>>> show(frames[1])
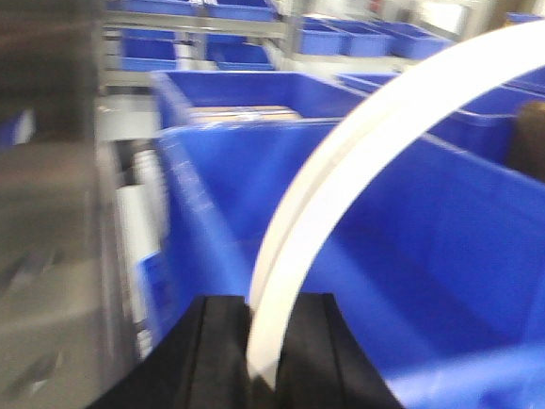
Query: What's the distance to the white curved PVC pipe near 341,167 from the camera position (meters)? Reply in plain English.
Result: The camera is separated from the white curved PVC pipe near 341,167 by 0.095 meters.
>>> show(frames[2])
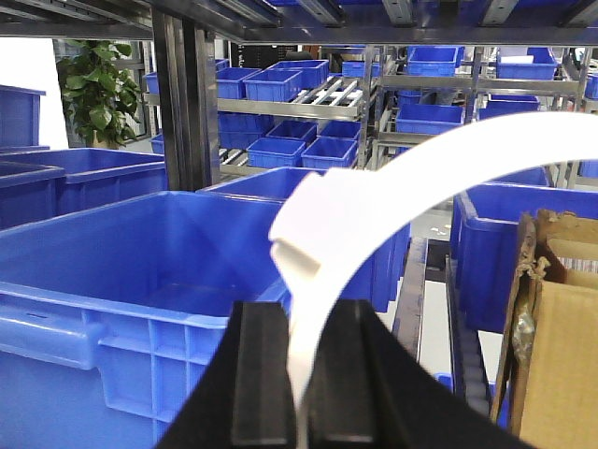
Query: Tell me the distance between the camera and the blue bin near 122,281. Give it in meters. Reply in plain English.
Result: The photo places the blue bin near 122,281 at a depth of 0.649 meters.
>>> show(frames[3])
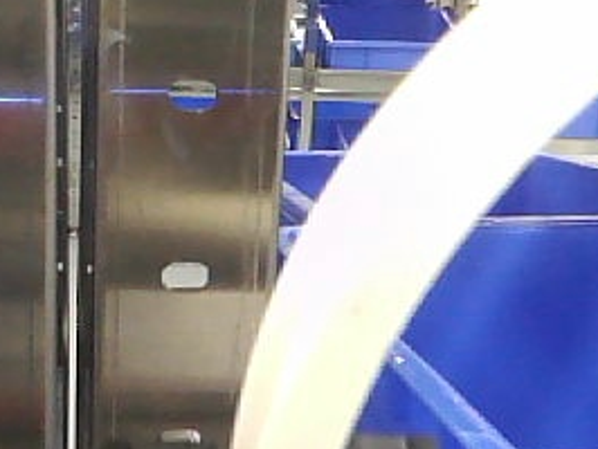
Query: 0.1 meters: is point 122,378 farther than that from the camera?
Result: yes
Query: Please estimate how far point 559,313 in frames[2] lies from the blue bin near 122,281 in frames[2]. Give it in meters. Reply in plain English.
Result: The vector from point 559,313 in frames[2] to the blue bin near 122,281 in frames[2] has a length of 0.535 meters.
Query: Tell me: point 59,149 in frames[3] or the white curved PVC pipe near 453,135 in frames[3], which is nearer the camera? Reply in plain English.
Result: Comparing point 59,149 in frames[3] and the white curved PVC pipe near 453,135 in frames[3], the smaller distance from the camera belongs to the white curved PVC pipe near 453,135 in frames[3].
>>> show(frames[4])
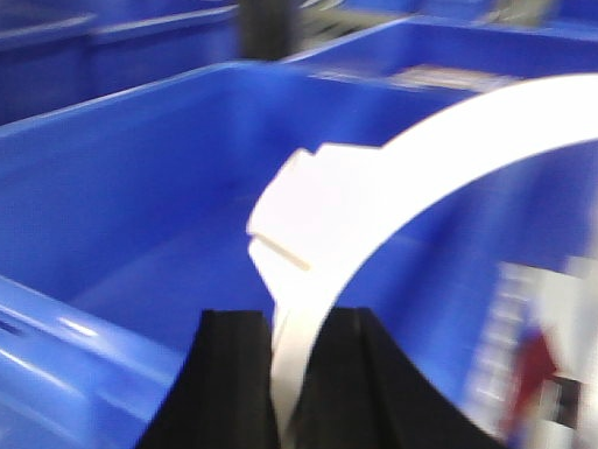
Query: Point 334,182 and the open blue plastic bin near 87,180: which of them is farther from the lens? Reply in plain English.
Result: Between point 334,182 and the open blue plastic bin near 87,180, the one lying at greater depth is the open blue plastic bin near 87,180.
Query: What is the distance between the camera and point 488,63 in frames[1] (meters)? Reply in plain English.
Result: Point 488,63 in frames[1] appears at a camera distance of 0.095 meters.
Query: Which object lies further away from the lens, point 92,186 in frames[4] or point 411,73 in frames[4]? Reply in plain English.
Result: For point 92,186 in frames[4] versus point 411,73 in frames[4], the deeper object is point 411,73 in frames[4].
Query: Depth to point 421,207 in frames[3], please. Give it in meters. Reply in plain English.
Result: By my estimate, point 421,207 in frames[3] is 0.090 meters from the camera.
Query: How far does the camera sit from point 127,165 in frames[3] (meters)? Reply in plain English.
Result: The range from the camera to point 127,165 in frames[3] is 0.252 meters.
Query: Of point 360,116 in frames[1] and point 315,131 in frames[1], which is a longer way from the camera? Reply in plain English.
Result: Between point 315,131 in frames[1] and point 360,116 in frames[1], the one that lies farther from the camera is point 315,131 in frames[1].
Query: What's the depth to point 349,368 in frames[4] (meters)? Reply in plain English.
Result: The distance from the camera to point 349,368 in frames[4] is 0.095 meters.
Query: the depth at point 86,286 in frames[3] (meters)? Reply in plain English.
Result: The z-distance from the camera to point 86,286 in frames[3] is 0.267 meters.
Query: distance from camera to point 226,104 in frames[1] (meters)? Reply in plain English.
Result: From the lens, point 226,104 in frames[1] is about 0.985 meters away.
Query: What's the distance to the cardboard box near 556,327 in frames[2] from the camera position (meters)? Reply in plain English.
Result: The distance between the lens and the cardboard box near 556,327 in frames[2] is 0.346 meters.
